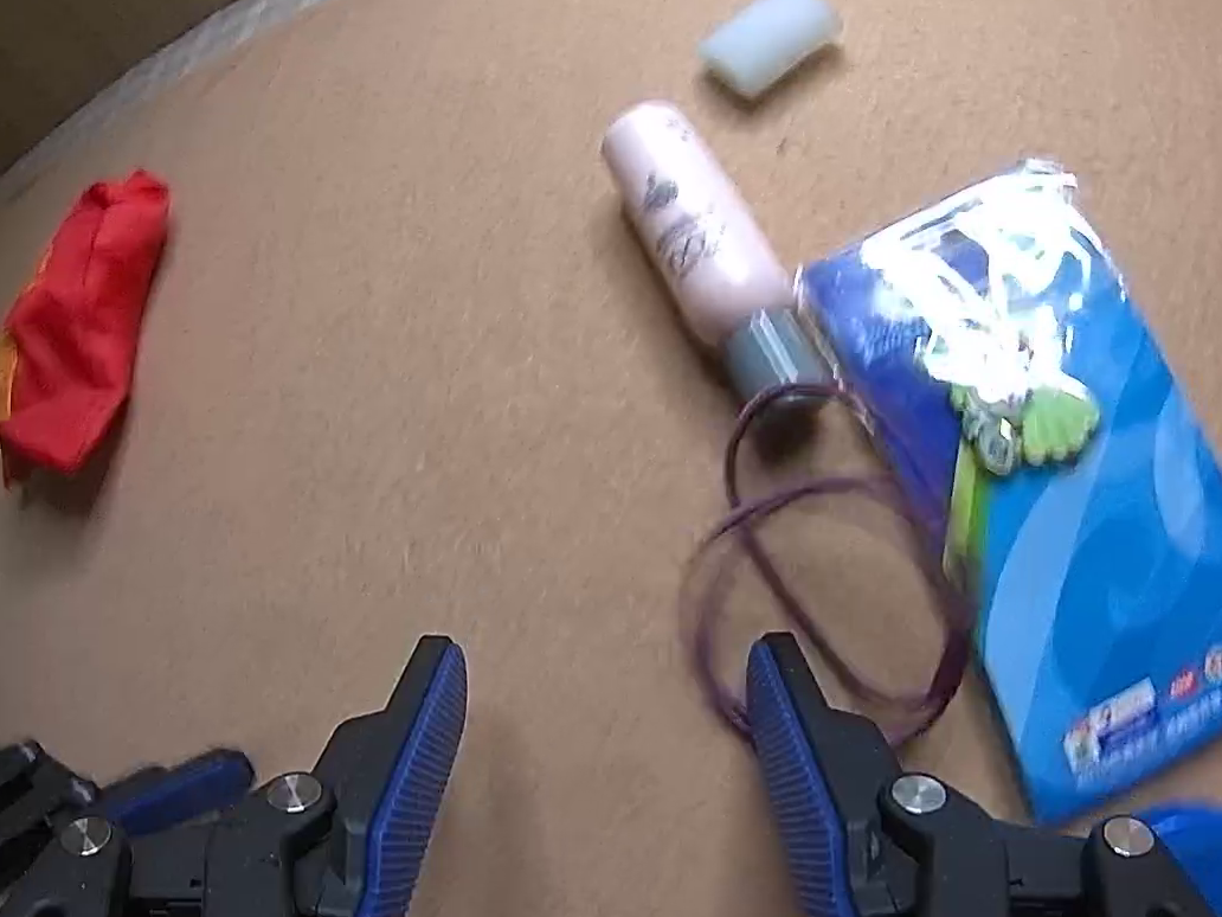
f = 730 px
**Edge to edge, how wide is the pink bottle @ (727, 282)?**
2.0 cm.

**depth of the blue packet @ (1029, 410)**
10.8 cm.

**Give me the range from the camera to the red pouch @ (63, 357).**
21.1 cm.

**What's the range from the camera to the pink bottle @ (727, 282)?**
12.6 cm.

